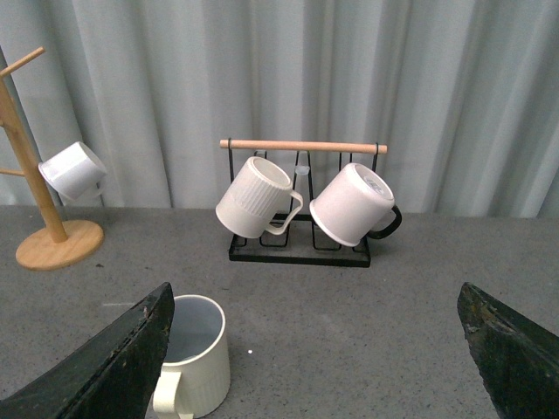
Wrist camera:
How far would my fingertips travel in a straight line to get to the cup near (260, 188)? Approximately 391 mm.
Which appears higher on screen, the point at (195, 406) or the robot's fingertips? The robot's fingertips.
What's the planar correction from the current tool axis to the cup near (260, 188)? 36 mm to the left, then 143 mm down.
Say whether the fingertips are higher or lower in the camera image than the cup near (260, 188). Lower.
